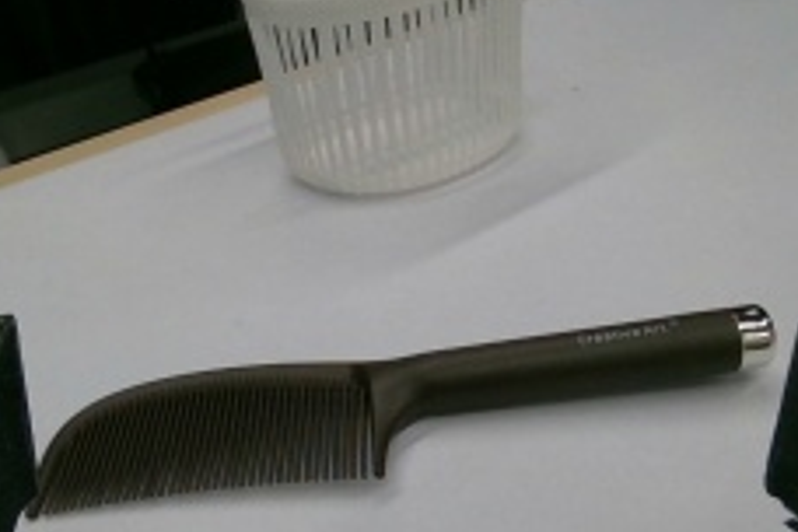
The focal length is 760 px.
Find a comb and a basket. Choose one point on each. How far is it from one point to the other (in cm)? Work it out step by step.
Comb: at (376, 404), depth ≈ 22.2 cm
Basket: at (393, 43), depth ≈ 30.9 cm
Offset across the image ≈ 14.0 cm
Depth offset = 30.9 - 22.2 = 8.7 cm
Straight-line distance = sqrt(offset across the image^2 + depth offset^2) = sqrt(14.0^2 + 8.7^2) = 16.5 cm
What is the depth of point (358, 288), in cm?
29.4
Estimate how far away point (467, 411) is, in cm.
22.8
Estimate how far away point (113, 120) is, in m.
1.761
